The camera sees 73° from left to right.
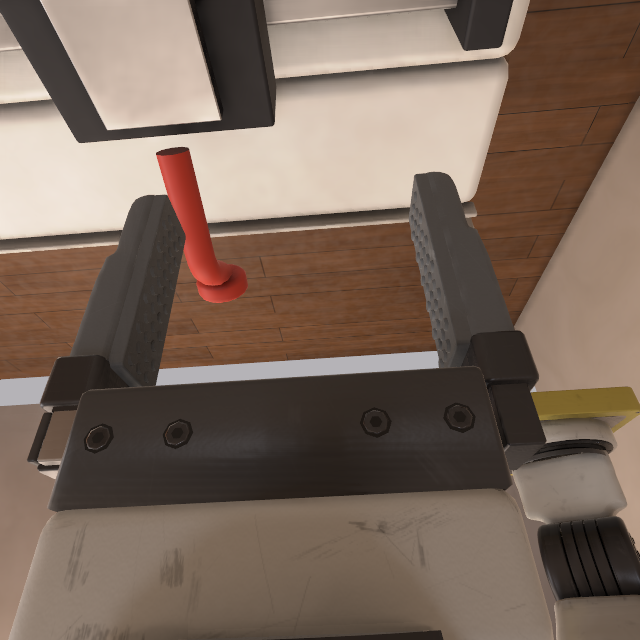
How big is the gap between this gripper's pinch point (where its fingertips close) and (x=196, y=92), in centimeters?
12.1

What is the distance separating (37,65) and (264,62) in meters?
0.107

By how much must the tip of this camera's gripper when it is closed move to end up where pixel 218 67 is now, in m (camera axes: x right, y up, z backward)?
(-0.041, 0.088, -0.080)

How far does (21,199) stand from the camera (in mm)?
351

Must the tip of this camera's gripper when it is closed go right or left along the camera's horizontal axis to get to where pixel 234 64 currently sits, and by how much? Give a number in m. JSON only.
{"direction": "left", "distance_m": 0.033}

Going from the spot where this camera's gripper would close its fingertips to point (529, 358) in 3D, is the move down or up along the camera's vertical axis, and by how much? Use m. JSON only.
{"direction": "down", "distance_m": 0.041}

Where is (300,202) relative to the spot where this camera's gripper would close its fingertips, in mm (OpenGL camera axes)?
(-9, 66, -238)

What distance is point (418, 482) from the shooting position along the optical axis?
0.062 m

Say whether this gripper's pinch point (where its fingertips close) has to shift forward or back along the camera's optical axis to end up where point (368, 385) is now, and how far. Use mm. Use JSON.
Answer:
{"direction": "back", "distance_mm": 55}

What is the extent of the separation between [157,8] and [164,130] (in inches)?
2.47

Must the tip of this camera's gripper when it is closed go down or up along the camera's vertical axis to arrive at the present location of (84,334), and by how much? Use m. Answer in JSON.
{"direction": "down", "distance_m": 0.037}

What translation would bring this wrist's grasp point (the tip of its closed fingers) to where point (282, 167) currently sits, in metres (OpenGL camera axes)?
(-0.021, 0.086, -0.209)

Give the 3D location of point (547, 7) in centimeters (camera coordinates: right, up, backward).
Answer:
(55.2, 75.8, -103.9)

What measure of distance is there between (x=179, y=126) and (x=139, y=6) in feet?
0.195

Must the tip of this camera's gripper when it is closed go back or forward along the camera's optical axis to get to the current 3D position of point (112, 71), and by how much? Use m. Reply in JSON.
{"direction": "forward", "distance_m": 0.070}

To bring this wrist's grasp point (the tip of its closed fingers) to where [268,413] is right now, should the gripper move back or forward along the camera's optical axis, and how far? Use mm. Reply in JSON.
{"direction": "back", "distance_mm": 57}

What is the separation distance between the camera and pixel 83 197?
0.352 metres

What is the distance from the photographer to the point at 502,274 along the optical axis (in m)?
1.865

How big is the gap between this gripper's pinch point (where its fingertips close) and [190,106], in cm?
12.4

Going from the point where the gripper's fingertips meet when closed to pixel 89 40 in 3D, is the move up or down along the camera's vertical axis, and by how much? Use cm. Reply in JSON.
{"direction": "up", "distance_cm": 8.8}
